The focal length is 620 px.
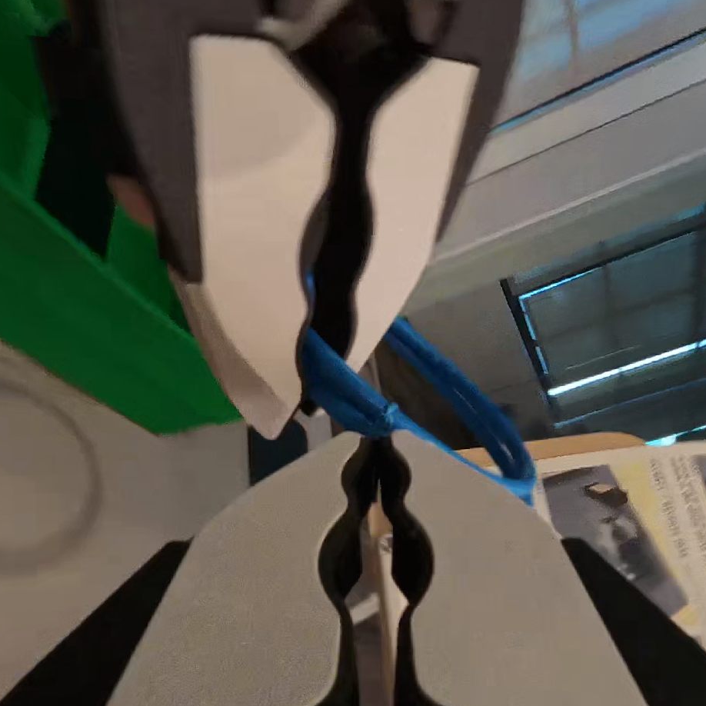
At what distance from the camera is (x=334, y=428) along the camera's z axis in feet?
2.54

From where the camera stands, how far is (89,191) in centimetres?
42.7

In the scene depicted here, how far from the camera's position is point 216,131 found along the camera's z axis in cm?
11.6

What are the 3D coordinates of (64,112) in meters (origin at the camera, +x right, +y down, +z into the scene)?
(-0.054, -0.043, 0.132)

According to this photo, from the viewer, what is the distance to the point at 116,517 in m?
0.39

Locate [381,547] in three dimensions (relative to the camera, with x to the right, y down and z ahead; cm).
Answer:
(2.0, 14.0, 41.7)

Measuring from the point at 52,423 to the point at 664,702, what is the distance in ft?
1.26

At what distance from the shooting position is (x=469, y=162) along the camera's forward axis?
159 mm

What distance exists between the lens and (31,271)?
12.73 inches

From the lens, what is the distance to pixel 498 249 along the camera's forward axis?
12.094 feet

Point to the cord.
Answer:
(468, 410)

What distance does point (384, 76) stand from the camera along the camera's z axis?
0.14 metres
